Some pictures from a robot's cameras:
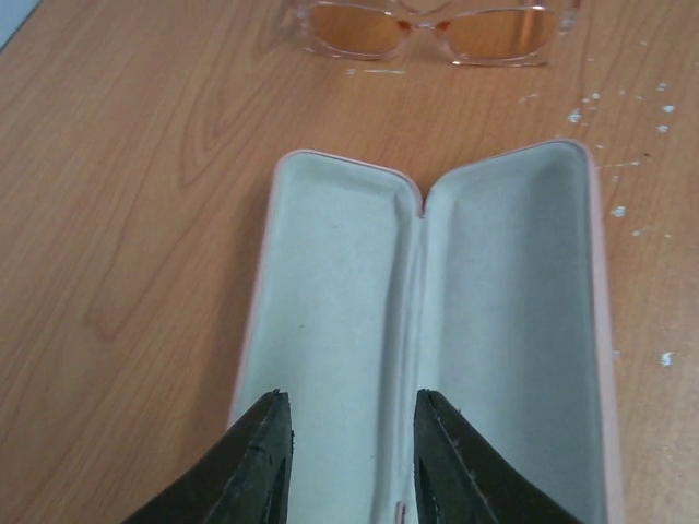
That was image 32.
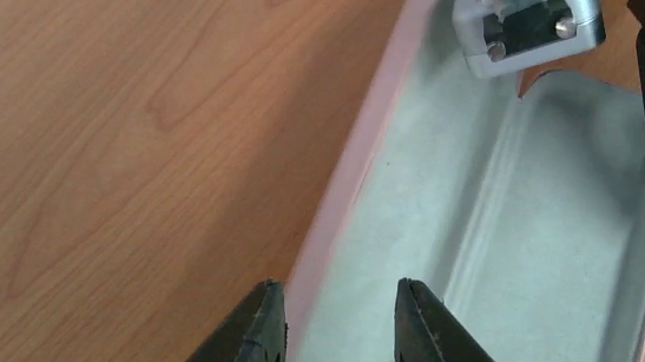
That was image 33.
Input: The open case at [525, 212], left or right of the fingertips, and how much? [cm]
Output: 8.3 to the right
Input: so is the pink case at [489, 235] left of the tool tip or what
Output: no
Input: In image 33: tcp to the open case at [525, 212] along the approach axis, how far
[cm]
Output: 10.1
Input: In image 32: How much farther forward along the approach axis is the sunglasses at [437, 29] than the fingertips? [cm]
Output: 17.7
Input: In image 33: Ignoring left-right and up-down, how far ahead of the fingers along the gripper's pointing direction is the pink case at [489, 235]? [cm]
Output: 9.4
